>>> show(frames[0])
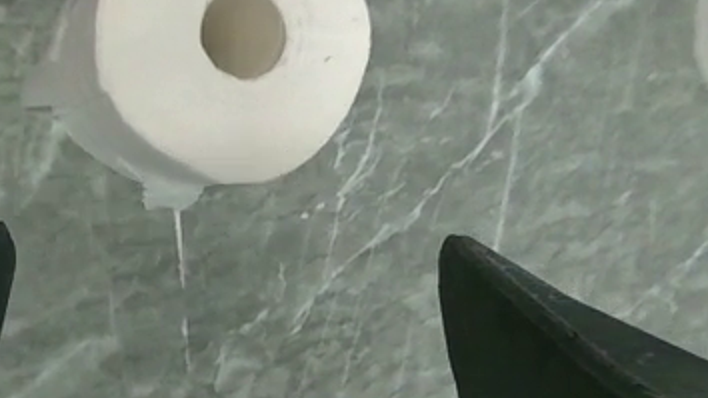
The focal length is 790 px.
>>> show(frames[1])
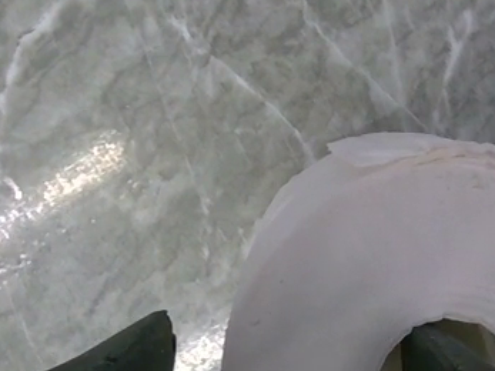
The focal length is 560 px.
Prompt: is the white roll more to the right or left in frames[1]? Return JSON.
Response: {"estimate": "right"}

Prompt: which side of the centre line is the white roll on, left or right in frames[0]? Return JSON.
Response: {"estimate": "left"}

